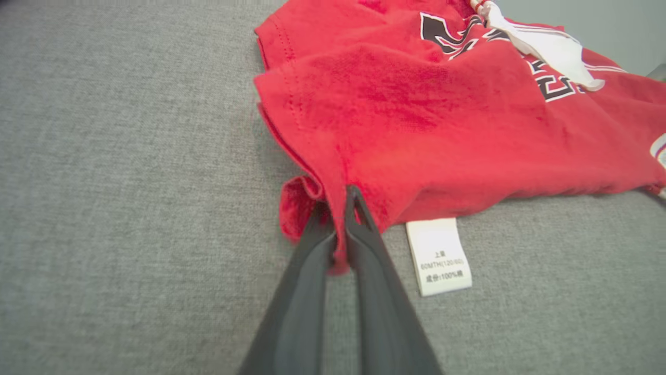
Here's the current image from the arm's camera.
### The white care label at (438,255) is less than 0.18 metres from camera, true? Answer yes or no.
Yes

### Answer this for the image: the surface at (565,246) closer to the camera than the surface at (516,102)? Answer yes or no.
Yes

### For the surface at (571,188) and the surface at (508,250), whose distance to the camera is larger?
The surface at (571,188)

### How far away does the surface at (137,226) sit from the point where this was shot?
0.088 metres

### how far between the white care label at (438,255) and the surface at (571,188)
0.107 metres

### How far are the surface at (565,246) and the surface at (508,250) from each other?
0.039 metres

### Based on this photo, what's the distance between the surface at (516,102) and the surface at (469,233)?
0.107 metres

